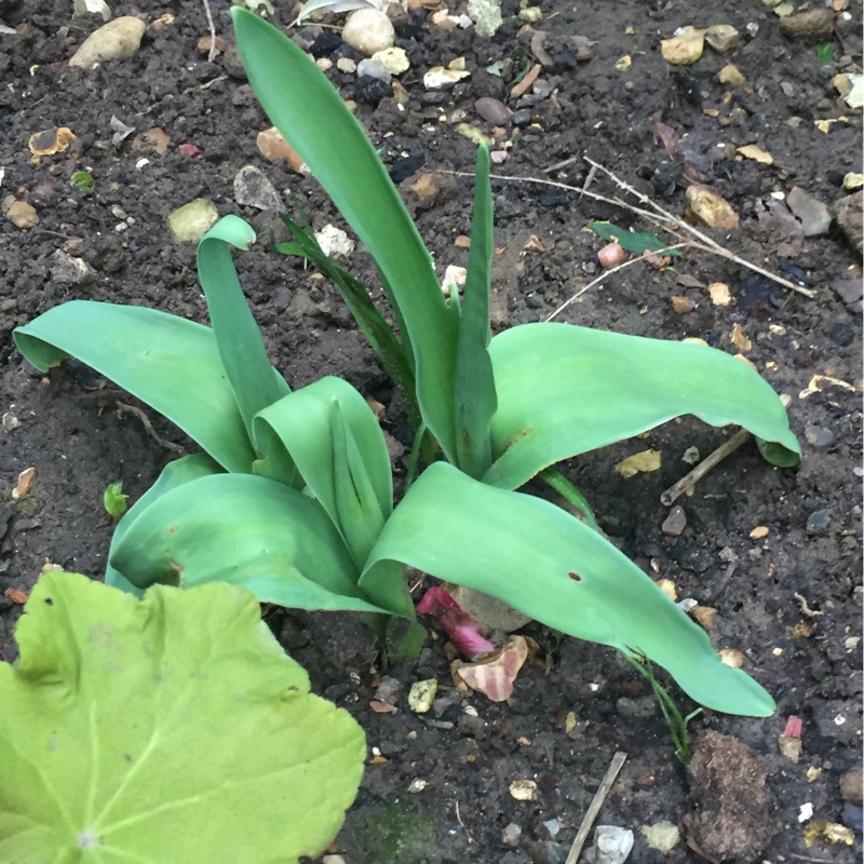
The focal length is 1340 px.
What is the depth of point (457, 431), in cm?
52.5
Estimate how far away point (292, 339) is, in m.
0.629
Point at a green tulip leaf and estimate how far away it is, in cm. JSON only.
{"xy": [555, 579], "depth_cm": 47.2}
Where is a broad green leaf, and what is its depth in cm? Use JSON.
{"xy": [358, 201], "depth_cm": 47.6}
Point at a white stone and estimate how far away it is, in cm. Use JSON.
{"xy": [368, 31], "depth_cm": 71.7}
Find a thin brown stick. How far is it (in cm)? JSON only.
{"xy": [661, 221], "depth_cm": 66.9}
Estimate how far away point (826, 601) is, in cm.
56.9
